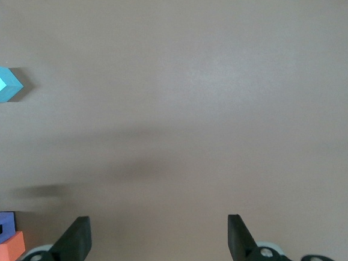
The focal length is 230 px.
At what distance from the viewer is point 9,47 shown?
1.878 ft

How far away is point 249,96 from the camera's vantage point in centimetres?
56.8

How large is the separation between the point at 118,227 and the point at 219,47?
0.535 metres

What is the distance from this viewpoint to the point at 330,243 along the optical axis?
613 millimetres

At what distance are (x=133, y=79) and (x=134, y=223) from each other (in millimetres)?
381

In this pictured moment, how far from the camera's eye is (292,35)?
1.783 feet

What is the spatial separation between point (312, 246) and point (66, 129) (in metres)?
0.725

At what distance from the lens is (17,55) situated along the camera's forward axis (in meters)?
0.574

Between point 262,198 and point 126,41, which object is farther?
point 262,198

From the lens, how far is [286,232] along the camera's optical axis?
0.613 meters

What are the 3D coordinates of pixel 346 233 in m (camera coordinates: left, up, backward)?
(-0.460, -0.273, -0.607)

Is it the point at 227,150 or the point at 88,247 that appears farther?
the point at 227,150

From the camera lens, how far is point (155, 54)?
1.844 feet

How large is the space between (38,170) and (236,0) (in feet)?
2.139

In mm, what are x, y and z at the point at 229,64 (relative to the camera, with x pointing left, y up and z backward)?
(-133, 158, -559)

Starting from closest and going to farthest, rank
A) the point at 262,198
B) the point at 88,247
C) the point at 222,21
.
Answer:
the point at 88,247, the point at 222,21, the point at 262,198

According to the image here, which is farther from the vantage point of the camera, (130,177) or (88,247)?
(130,177)

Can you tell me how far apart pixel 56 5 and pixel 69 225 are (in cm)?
56.5

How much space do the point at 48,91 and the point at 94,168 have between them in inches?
8.91

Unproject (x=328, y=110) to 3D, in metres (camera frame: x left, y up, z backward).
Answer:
(-0.380, 0.048, -0.565)

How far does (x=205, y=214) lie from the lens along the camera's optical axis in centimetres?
61.4

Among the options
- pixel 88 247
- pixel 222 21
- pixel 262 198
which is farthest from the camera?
pixel 262 198

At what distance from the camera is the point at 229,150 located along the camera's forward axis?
58.8 centimetres
